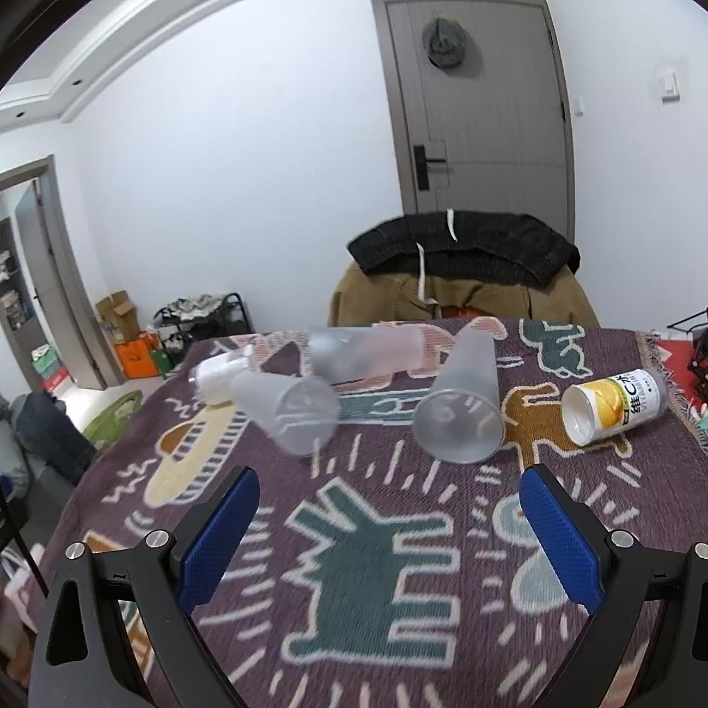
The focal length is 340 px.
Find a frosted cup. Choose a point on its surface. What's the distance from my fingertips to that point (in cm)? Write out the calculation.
Where the fingertips would meet: pixel (391, 467), depth ≈ 12.9 cm
Frosted cup: pixel (457, 421), depth ≈ 30.0 cm
Ahead = object depth - fingertip depth = 30.0 - 12.9 = 17.1 cm
Right of the fingertips ≈ 6.2 cm
Down from the fingertips ≈ 0.6 cm
Total distance = sqrt(ahead^2 + right^2 + down^2) = sqrt(17.1^2 + 6.2^2 + 0.6^2) = 18.2 cm
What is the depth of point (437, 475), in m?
0.316
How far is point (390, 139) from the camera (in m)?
1.333
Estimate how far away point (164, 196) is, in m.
1.530
